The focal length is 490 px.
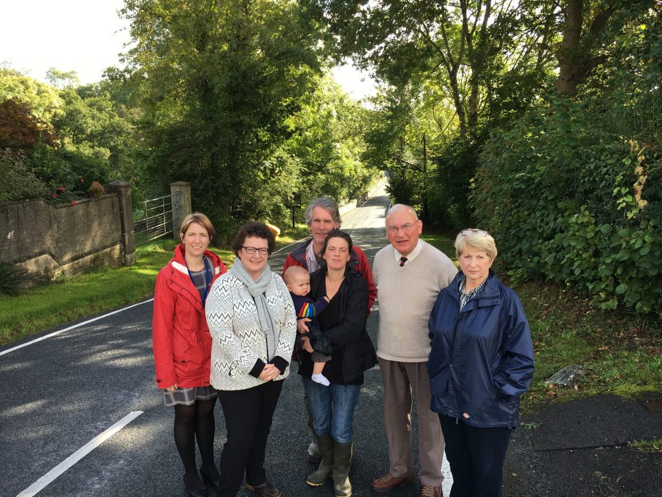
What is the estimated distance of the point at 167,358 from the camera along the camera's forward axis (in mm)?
3428

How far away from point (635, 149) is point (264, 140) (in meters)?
18.3

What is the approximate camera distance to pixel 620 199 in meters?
5.86

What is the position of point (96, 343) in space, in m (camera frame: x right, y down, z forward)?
(-3.53, 1.44, 7.34)

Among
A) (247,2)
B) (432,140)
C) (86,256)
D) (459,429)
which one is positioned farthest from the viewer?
(432,140)

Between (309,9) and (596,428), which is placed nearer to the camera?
(596,428)

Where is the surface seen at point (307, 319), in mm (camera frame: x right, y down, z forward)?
(-171, 513, 3535)

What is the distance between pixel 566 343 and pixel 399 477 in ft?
12.9

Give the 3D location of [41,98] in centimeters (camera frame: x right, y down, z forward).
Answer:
(-3154, -1639, 5316)

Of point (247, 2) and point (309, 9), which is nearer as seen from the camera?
point (309, 9)

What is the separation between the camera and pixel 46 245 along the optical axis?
11250 millimetres

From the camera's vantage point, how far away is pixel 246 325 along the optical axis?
3.22 metres

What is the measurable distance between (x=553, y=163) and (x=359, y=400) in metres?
5.34

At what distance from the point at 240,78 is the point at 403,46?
7.22 meters

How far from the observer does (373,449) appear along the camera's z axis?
4.23m

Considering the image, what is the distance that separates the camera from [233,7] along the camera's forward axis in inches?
805

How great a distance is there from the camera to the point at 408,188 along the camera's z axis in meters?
36.0

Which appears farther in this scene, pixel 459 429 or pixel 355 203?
pixel 355 203

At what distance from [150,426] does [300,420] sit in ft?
4.75

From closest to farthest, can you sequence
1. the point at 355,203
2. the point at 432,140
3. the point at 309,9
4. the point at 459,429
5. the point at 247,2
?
1. the point at 459,429
2. the point at 309,9
3. the point at 247,2
4. the point at 432,140
5. the point at 355,203

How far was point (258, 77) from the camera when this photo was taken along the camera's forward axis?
67.1 feet

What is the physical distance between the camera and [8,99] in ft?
58.9

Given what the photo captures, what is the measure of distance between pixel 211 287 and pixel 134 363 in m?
3.94
